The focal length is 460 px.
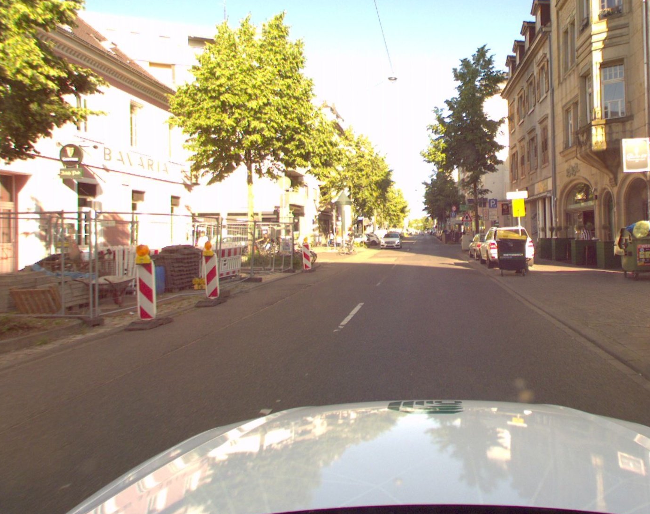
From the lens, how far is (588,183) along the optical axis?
17.3m

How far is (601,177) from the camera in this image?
16.0m

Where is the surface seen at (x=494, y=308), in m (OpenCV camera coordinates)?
(3.40, 1.03, 8.63)

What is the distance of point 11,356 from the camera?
7.11 meters

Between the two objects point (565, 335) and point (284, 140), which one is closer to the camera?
point (565, 335)

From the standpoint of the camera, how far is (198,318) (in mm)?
9551

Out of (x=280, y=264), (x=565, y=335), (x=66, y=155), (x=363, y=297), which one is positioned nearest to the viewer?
(x=565, y=335)

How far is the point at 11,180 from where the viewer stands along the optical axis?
16842mm

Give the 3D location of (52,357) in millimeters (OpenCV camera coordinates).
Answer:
(-3474, 1289, 7044)

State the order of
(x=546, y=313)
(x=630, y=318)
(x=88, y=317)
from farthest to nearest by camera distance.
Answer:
(x=88, y=317) → (x=546, y=313) → (x=630, y=318)

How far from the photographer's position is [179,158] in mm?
25317

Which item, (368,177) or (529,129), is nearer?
(529,129)

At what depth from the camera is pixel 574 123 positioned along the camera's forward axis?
1874 centimetres

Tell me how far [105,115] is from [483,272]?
13137 mm

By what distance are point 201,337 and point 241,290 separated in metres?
5.90

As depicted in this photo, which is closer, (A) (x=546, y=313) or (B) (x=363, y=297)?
(A) (x=546, y=313)

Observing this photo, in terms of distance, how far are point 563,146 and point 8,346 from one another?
839 inches

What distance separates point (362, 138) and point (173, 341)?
40.6 meters

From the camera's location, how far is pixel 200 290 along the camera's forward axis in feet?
44.8

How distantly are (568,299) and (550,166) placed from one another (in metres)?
16.1

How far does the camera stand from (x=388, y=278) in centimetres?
1514

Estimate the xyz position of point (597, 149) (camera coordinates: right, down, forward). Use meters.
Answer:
(9.48, -3.67, 14.10)

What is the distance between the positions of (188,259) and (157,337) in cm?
610
